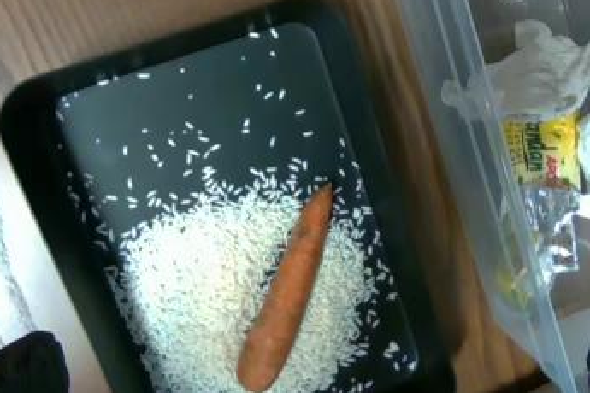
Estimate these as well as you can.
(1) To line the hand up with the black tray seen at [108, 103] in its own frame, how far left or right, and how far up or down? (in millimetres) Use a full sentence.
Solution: The sideways and vertical offset from the gripper's axis to the black tray seen at [108, 103] is 124 millimetres to the left and 37 millimetres down.
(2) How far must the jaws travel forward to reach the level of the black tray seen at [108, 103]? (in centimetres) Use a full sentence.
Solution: The axial distance from the jaws to the black tray seen at [108, 103] is 23.1 centimetres.
